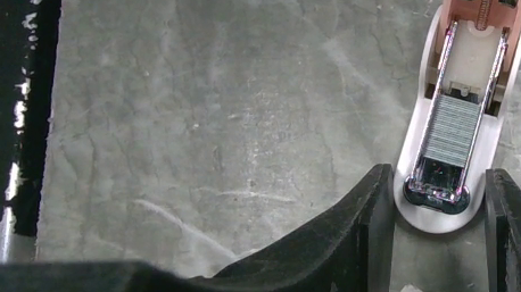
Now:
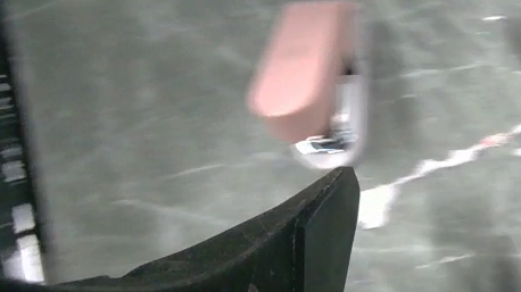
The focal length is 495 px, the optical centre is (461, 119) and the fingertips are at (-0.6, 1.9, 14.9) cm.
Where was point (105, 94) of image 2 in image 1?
[163, 53]
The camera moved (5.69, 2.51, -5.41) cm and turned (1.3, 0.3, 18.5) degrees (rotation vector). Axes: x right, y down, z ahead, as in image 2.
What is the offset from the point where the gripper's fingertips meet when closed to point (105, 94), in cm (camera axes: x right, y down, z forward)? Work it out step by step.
Match in image 1: (163, 53)
Lens distortion: small
With the camera's turn undone = (163, 53) rotated by (-1.3, -0.3, -18.5) degrees = (156, 163)
Disparity in y = 163 - 94 = 69 px
Pixels from centre = 163 - 119 = 44 px
Depth = (focal length * move down - pixels from centre * move ahead) / disparity = (495 * 2.51 - 44 * (-5.41)) / 69 = (1242.45 - (-238.04)) / 69 = 1480.49 / 69 = 21.5 cm
Right of the camera ~ -15.7 cm
Down from the camera ~ -1.1 cm
From the fingertips = (right, down, depth) - fingertips = (-15.7, -1.1, 21.5) - (-0.6, 1.9, 14.9) = (-15.1, -3.0, 6.6) cm
If I closed now, would that point be between the fingertips? no
